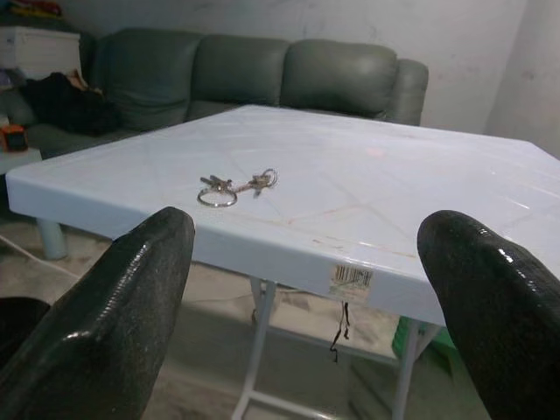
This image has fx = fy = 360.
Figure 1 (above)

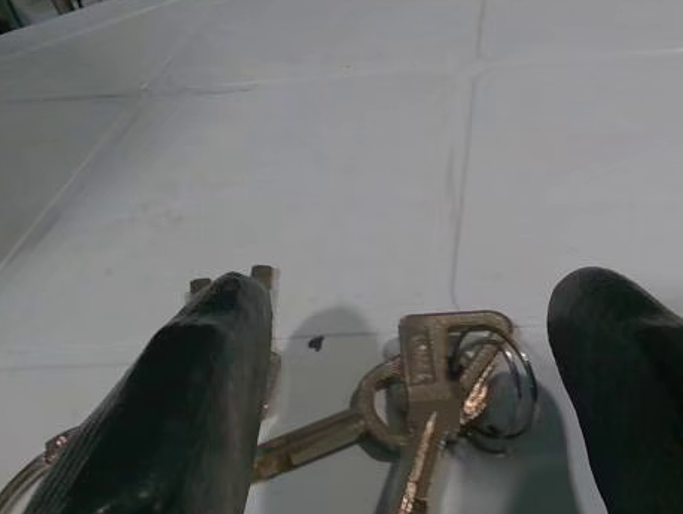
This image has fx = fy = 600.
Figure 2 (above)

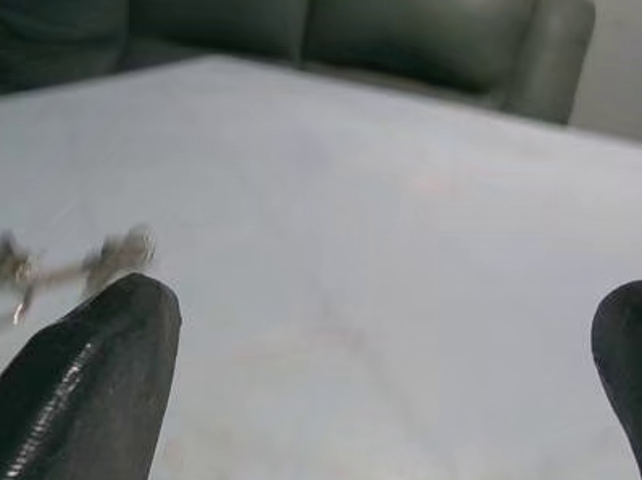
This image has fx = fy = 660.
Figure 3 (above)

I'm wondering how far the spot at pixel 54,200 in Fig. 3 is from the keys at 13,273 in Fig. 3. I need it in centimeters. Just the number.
9.8

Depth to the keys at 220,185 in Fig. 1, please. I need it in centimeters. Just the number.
40.4

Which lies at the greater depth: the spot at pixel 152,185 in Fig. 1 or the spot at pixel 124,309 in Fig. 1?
spot at pixel 152,185 in Fig. 1

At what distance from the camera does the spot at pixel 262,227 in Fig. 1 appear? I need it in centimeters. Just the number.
32.3

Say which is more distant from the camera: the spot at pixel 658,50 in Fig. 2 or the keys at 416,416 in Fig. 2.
spot at pixel 658,50 in Fig. 2

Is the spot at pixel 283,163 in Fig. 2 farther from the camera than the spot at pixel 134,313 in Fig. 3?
Yep

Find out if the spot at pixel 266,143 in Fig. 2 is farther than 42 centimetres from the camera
Nope

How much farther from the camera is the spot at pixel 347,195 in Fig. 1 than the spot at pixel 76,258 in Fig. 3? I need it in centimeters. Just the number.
8.8

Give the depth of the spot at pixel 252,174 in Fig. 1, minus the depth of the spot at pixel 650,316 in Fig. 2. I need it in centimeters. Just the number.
37.5

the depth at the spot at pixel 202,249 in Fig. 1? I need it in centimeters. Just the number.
33.4

